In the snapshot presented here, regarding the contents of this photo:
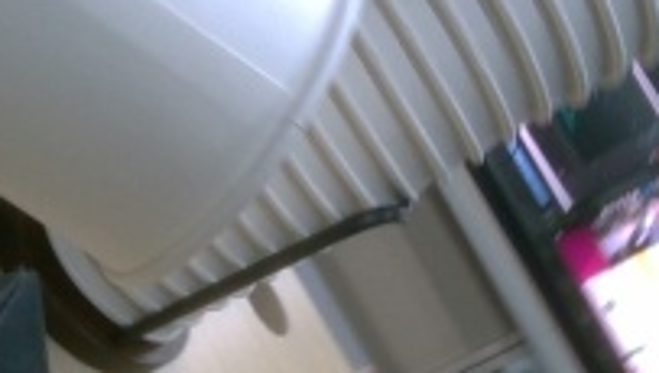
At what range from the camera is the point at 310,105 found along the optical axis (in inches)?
4.70

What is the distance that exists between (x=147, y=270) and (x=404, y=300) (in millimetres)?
1567

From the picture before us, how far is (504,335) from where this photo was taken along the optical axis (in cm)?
161.2

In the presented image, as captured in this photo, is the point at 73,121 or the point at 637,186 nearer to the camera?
the point at 73,121

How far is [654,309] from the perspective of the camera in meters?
1.875

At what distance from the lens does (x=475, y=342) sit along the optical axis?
163.0 centimetres

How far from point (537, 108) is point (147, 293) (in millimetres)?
151

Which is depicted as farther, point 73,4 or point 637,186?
point 637,186

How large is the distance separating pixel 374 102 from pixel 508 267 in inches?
55.37

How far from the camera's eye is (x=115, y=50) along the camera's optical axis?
10.9cm

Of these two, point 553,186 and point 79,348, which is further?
point 553,186

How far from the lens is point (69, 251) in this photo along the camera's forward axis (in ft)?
0.817

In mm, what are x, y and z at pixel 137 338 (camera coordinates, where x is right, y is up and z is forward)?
(-74, -59, 267)

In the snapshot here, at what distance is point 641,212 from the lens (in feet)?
6.224

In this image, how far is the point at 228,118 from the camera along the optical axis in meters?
0.115

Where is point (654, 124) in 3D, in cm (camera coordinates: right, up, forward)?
(85.7, 16.0, 192.0)

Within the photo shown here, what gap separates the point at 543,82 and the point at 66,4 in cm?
16.8

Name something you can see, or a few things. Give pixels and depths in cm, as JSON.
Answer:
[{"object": "cup", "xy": [102, 40], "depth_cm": 10.8}]
